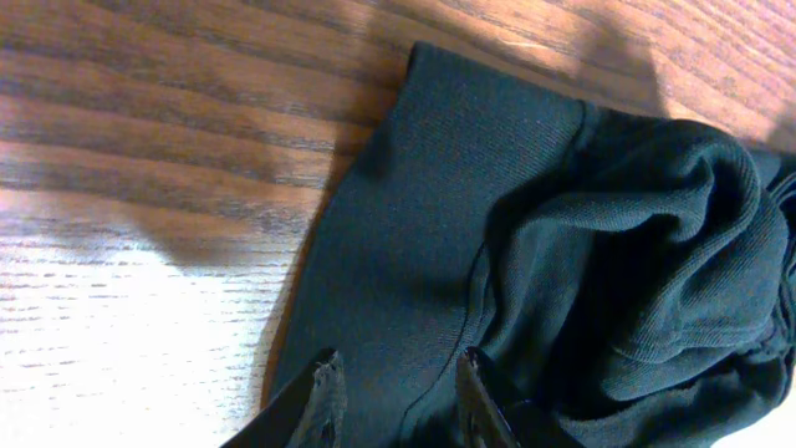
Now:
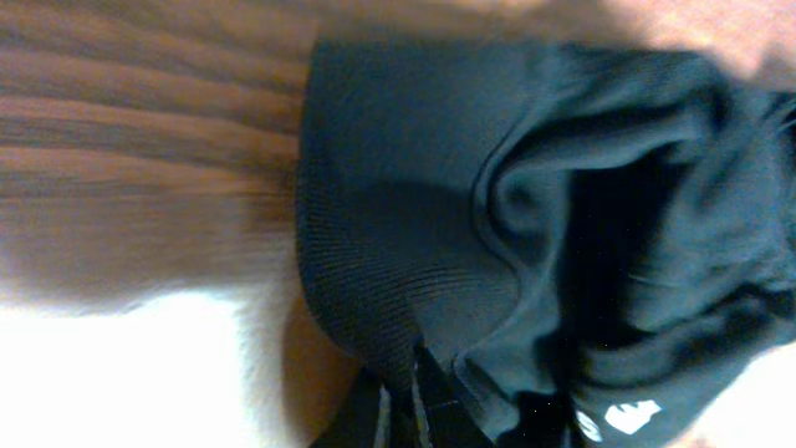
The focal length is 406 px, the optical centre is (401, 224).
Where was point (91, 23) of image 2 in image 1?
[83, 71]
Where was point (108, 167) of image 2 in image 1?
[92, 209]
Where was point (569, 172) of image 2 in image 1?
[561, 233]
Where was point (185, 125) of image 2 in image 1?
[173, 171]
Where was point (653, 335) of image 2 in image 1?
[626, 406]
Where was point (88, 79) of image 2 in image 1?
[77, 125]
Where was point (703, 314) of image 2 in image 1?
[680, 387]
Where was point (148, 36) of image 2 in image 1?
[141, 85]
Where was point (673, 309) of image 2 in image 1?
[649, 383]
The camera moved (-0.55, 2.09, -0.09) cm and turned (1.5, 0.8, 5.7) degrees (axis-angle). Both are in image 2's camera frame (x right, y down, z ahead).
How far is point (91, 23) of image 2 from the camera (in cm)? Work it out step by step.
In image 1: (83, 71)
Lens distortion: small
Without the rotation = (83, 71) rotated by (-1.5, -0.8, -5.7) degrees = (63, 114)
Parallax in y = 114 - 23 = 91 px
Pixels from centre = 114 - 224 = -110 px
Depth = (focal length * move down - pixels from centre * move ahead) / parallax = (406 * 2.09 - (-110) * (-0.09)) / 91 = (848.54 - 9.9) / 91 = 838.64 / 91 = 9.2 cm
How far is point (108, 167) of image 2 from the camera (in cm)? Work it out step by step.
In image 1: (92, 209)
Lens distortion: small
Without the rotation = (92, 209) rotated by (-1.5, -0.8, -5.7) degrees = (83, 251)
Parallax in y = 251 - 167 = 84 px
Pixels from centre = 251 - 224 = 27 px
Depth = (focal length * move down - pixels from centre * move ahead) / parallax = (406 * 2.09 - 27 * (-0.09)) / 84 = (848.54 - (-2.43)) / 84 = 850.97 / 84 = 10.1 cm
